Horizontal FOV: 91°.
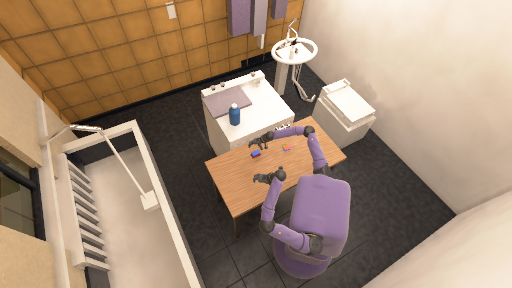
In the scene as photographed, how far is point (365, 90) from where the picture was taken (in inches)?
127.24

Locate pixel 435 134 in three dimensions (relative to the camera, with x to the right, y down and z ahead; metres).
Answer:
(1.880, -0.100, 2.634)

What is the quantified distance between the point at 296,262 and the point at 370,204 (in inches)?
44.67

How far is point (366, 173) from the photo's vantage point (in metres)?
3.020

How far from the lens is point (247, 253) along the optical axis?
8.067 ft

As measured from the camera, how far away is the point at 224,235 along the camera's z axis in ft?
8.346

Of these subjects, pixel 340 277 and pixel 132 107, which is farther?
pixel 132 107

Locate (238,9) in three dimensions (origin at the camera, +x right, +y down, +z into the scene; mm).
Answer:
(-201, -1542, 2883)

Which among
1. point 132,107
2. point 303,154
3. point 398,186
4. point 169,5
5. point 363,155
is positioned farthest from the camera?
point 132,107

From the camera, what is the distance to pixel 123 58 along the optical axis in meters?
2.887

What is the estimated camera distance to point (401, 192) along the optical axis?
2901mm

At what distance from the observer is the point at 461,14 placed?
2.041 meters

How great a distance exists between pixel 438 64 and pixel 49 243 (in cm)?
337.7

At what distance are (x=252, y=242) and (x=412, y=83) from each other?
7.661 feet

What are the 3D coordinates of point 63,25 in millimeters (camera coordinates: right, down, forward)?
(-1813, -1116, 2369)

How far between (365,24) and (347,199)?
2236mm

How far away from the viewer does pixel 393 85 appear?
2.845 m

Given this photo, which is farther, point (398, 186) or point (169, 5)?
point (398, 186)

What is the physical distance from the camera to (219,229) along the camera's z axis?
257.5 centimetres

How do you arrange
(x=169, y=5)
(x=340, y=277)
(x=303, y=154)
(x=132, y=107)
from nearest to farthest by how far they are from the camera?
(x=303, y=154) < (x=340, y=277) < (x=169, y=5) < (x=132, y=107)

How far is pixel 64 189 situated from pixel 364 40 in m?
3.352

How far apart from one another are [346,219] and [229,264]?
138.4 centimetres

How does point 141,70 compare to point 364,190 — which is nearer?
point 364,190
